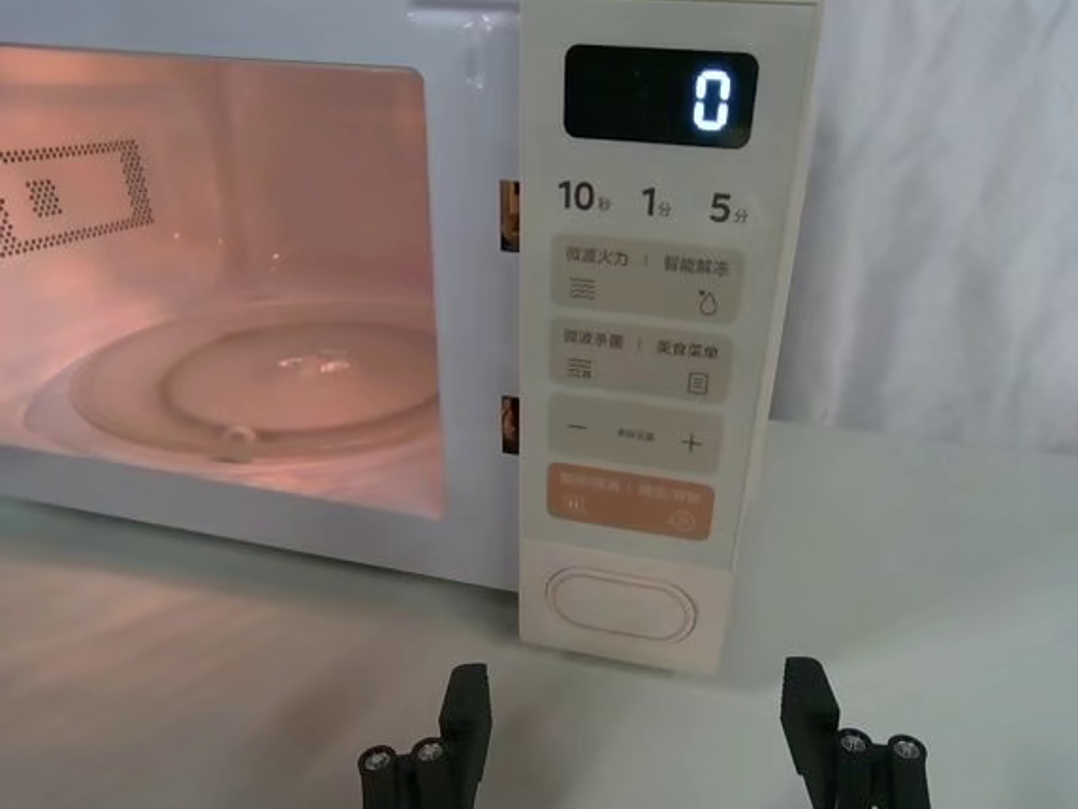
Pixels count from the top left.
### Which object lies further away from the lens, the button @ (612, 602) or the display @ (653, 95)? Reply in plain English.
Between the button @ (612, 602) and the display @ (653, 95), the more distant from the lens is the button.

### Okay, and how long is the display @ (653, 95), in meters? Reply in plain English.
Lengthwise, the display @ (653, 95) comes in at around 0.052 m.

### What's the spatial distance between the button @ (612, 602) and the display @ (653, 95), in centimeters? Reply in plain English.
The direct distance between the button @ (612, 602) and the display @ (653, 95) works out to 17.6 cm.

